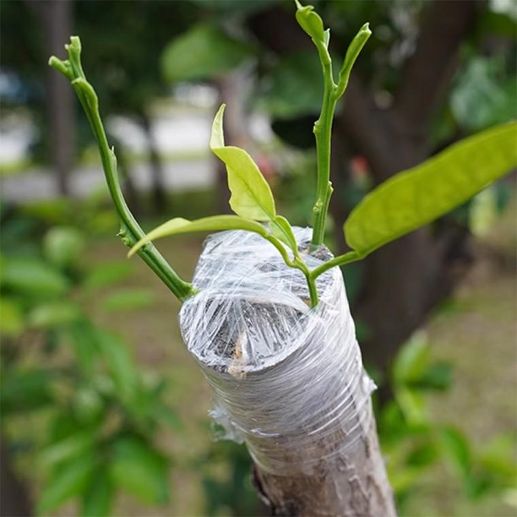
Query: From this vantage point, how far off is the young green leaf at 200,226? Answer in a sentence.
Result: From the viewpoint of this photo, the young green leaf at 200,226 is 36.0 centimeters away.
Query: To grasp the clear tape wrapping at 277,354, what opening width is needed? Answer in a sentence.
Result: For the clear tape wrapping at 277,354, the width is 6.8 centimeters.
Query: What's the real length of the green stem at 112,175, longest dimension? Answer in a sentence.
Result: In real life, the green stem at 112,175 is about 10.9 centimeters long.
